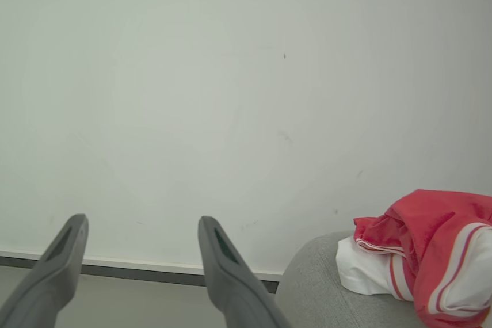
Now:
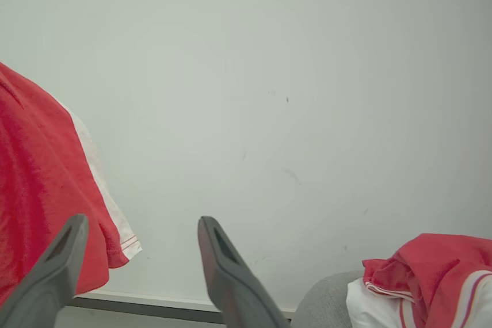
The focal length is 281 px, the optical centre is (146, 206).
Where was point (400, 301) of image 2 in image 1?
[391, 256]
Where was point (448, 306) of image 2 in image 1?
[440, 257]
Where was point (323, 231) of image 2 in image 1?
[315, 194]
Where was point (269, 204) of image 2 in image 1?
[262, 167]
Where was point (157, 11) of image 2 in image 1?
out of view
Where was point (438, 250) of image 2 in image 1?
[432, 204]
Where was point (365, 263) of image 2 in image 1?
[356, 221]
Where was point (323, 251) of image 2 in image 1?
[314, 215]
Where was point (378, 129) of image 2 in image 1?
[377, 88]
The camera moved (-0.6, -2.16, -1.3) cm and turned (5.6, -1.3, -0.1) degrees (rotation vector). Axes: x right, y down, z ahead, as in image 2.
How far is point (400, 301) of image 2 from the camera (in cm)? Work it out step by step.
In image 1: (391, 256)
Lens distortion: too large to triangulate
Estimated depth: about 30.8 cm
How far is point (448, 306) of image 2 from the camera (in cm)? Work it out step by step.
In image 1: (440, 257)
Lens distortion: too large to triangulate
Estimated depth: about 23.7 cm
